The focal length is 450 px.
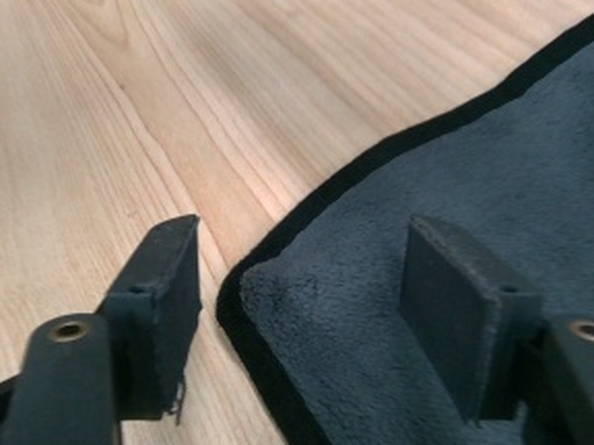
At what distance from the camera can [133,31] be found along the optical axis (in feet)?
0.653

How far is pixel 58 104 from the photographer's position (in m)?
0.176

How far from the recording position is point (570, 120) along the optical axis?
0.149m

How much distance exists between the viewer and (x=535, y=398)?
68mm

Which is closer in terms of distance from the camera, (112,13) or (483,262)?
(483,262)

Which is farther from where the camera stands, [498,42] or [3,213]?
[498,42]

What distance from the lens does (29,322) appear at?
0.126m

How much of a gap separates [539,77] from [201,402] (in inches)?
6.06

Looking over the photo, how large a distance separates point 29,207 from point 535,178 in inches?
6.55

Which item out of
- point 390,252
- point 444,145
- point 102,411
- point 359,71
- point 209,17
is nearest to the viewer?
point 102,411

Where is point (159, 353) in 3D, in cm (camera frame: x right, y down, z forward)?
(-2.2, 2.1, 7.0)

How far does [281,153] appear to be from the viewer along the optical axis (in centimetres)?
15.6

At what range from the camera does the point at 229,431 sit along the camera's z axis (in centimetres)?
10.9

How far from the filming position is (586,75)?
0.513 ft

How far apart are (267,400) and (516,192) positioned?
3.80 inches

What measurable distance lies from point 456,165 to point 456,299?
8.1cm

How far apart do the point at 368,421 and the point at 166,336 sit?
0.195 feet

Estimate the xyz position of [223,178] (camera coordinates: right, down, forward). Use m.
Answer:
(-0.025, -0.015, 0.151)

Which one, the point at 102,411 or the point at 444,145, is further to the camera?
the point at 444,145

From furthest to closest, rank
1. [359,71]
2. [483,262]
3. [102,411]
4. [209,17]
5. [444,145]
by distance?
[209,17] > [359,71] > [444,145] > [483,262] > [102,411]

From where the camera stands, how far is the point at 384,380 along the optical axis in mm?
113

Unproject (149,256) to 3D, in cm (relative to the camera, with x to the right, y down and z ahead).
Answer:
(-2.7, 0.6, 8.0)

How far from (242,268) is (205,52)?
4.16 inches
